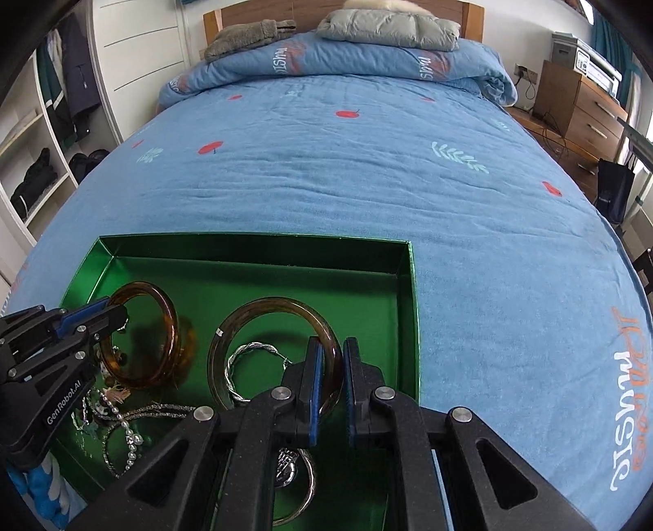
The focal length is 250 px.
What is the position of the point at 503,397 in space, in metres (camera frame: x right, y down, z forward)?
(0.109, 0.076, 0.120)

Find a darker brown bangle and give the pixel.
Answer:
(278, 303)

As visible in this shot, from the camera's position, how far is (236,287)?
0.559ft

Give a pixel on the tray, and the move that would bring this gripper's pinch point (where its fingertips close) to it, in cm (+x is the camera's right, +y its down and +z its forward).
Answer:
(410, 306), offset (4.0, -2.1, 0.0)

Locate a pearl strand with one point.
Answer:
(127, 425)

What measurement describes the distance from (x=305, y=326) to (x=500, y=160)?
0.40 m

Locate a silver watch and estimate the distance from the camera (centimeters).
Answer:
(290, 470), 9.8 centimeters

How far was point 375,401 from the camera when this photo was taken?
0.235ft

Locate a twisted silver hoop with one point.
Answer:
(245, 351)

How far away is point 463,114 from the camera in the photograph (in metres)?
0.47

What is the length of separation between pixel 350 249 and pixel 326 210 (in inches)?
3.23

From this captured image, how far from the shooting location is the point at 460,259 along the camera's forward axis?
0.19m

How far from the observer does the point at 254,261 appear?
177 millimetres

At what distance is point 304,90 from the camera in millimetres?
544

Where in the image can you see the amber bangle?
[169,323]

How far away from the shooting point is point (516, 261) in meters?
0.18

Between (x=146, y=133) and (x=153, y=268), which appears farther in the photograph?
(x=146, y=133)

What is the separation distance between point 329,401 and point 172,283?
155 millimetres

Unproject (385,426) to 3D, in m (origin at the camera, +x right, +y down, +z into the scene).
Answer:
(0.016, 0.044, 0.064)

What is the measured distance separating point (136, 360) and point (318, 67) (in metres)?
1.00

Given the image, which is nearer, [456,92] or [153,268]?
[153,268]

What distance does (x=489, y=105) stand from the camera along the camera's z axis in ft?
2.00

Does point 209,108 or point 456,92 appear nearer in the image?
point 209,108
